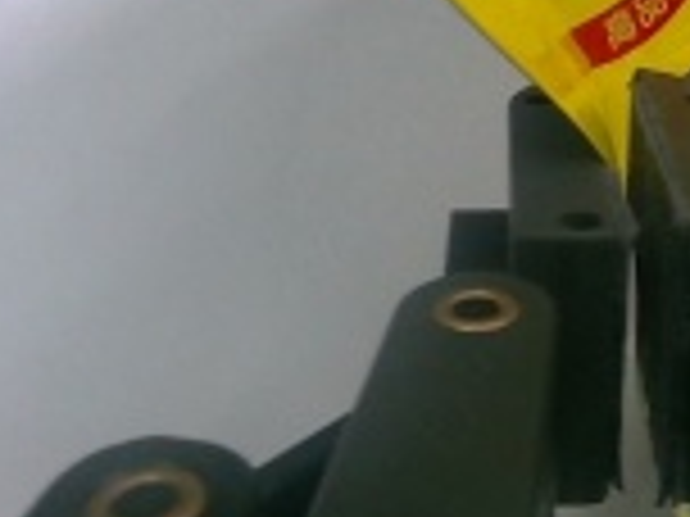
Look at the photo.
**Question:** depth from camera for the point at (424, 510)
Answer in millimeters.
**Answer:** Approximately 58 mm

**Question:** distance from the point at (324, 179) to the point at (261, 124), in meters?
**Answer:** Approximately 0.019 m

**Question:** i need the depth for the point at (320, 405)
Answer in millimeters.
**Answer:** Approximately 177 mm

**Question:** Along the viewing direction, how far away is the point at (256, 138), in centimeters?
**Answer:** Approximately 21.1 cm

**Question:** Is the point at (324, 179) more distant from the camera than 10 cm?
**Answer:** Yes

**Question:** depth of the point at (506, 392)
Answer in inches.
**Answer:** Approximately 2.7 in

